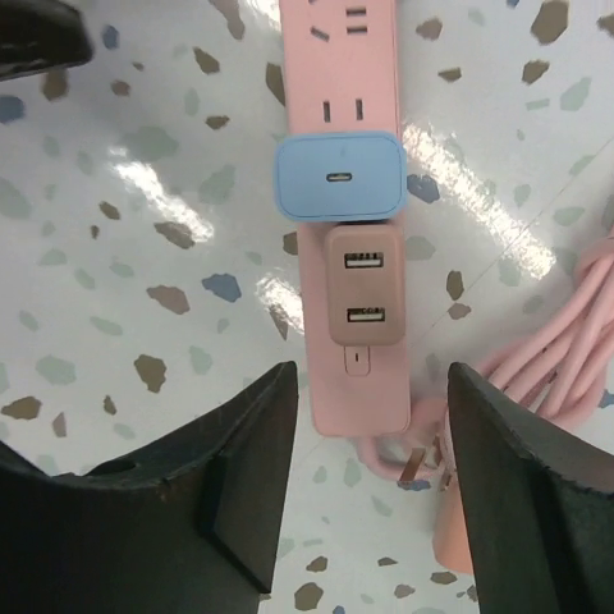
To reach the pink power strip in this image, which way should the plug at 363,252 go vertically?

Up.

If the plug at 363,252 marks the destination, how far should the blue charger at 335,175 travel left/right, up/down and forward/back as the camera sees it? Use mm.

Right 9 mm / down 24 mm / forward 2 mm.

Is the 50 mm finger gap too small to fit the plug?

No.

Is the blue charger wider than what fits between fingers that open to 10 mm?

Yes.

